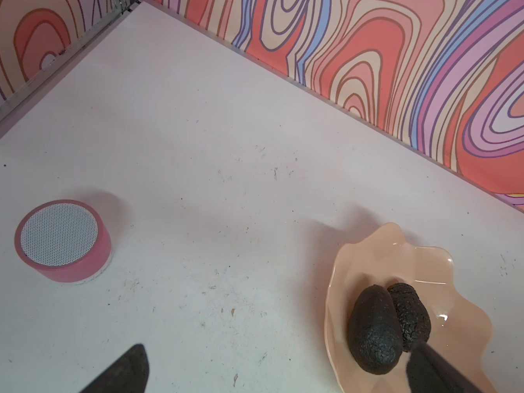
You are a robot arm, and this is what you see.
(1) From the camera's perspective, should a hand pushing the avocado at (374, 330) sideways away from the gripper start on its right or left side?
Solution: left
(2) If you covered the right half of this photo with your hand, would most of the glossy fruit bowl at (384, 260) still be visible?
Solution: no
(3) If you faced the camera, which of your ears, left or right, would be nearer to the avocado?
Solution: left
